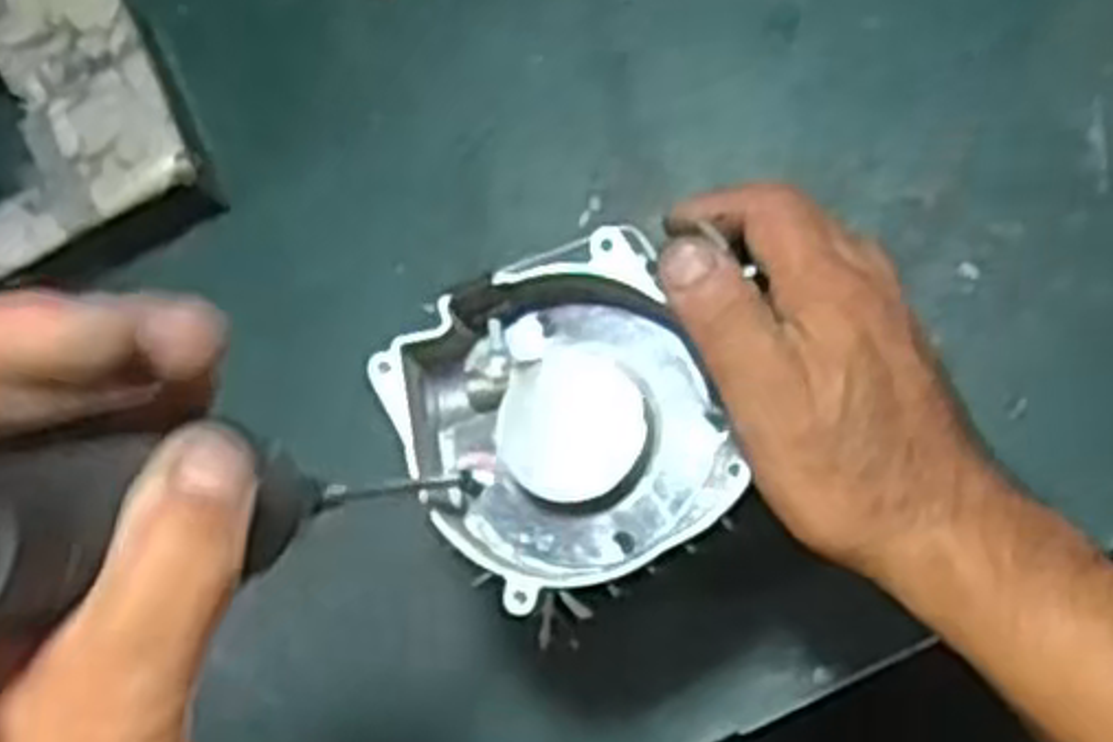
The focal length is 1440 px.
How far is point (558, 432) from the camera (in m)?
0.49
